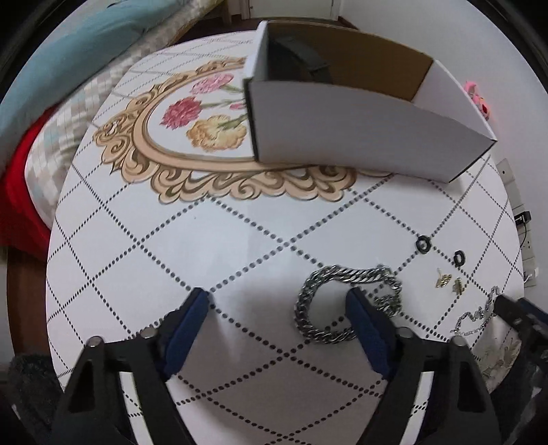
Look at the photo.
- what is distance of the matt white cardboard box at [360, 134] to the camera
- 10.8 cm
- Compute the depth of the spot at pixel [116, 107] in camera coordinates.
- 18.1 cm
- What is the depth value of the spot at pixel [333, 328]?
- 11.2 cm
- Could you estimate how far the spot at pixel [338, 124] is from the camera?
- 10.3 cm
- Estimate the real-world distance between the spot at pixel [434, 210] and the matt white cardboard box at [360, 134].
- 9.2 cm
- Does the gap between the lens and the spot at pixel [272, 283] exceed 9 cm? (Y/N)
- Y
